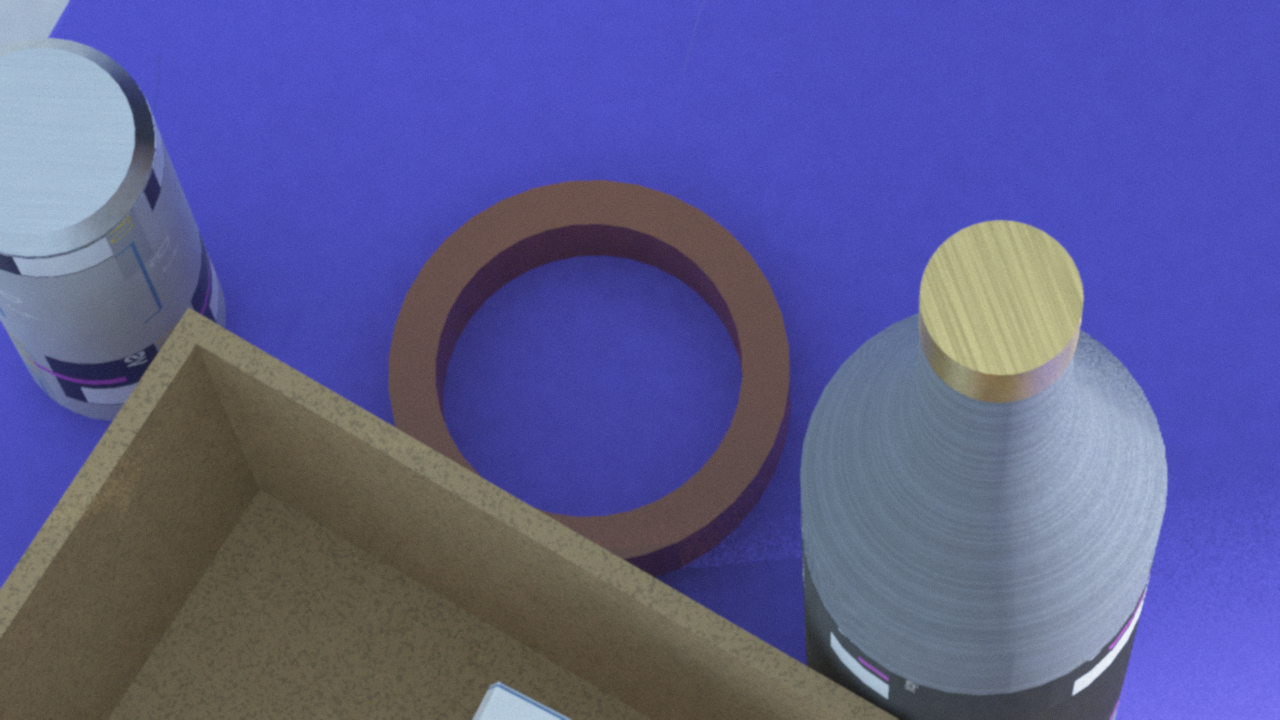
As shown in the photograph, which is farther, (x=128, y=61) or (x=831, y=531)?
(x=128, y=61)

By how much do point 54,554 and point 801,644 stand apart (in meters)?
0.205

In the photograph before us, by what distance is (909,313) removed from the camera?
3.808 ft

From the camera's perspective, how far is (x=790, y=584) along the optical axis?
1.140 metres

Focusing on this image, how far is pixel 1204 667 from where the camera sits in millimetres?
1129

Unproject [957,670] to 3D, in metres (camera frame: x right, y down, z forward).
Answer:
(0.066, 0.065, 0.957)

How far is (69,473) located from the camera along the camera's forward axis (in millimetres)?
1157

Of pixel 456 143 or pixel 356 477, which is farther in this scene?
pixel 456 143

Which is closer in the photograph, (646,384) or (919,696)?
(919,696)

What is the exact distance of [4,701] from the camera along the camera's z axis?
1.047 metres

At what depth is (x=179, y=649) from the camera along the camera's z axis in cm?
113.9

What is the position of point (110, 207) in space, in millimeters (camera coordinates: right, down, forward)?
(-119, -34, 1036)

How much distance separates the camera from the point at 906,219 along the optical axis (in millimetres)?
1168

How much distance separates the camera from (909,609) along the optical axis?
0.937 meters

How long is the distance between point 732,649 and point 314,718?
0.158m

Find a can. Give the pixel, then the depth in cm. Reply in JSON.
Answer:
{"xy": [91, 227], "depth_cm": 103.6}

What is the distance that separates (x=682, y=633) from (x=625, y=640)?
43 millimetres

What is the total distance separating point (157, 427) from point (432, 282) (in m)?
0.119

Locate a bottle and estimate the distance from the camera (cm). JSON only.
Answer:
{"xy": [982, 498], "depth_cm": 90.4}
